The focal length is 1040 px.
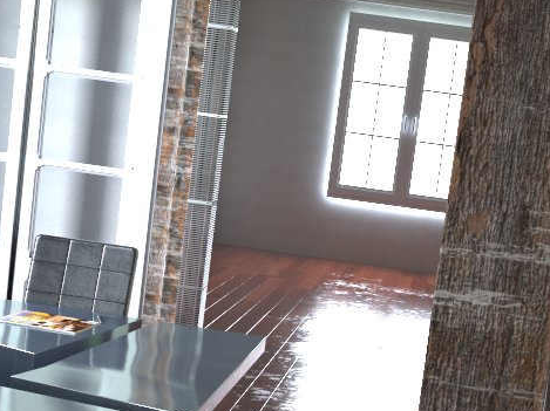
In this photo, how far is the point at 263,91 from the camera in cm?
1139

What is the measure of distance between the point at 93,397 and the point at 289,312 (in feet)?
16.6

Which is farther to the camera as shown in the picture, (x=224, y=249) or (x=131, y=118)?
(x=224, y=249)

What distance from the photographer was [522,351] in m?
1.45

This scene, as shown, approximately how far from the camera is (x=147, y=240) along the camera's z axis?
4893mm

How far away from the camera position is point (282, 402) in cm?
559

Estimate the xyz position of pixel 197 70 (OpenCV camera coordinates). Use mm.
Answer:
(-343, -607, 4785)

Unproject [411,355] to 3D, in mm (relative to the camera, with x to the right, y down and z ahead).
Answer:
(932, 1032, 7059)

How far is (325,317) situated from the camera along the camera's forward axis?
805 centimetres

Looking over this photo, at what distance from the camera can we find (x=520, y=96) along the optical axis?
4.67ft

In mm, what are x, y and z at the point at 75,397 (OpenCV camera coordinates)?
(-581, 566, 3127)

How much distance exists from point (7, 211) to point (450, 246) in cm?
384

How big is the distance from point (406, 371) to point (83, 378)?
364 cm

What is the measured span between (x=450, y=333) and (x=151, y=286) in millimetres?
3530

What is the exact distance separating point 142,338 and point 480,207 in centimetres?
258

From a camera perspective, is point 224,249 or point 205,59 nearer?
point 205,59

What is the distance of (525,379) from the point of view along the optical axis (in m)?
1.45

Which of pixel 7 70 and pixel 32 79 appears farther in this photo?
pixel 7 70

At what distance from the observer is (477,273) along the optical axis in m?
1.45

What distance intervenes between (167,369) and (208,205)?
56.0 inches

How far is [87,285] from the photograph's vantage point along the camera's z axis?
4.33 meters

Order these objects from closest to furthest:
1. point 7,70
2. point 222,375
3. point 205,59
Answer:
point 222,375 < point 205,59 < point 7,70

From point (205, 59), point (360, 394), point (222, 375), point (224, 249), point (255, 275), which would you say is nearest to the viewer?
point (222, 375)
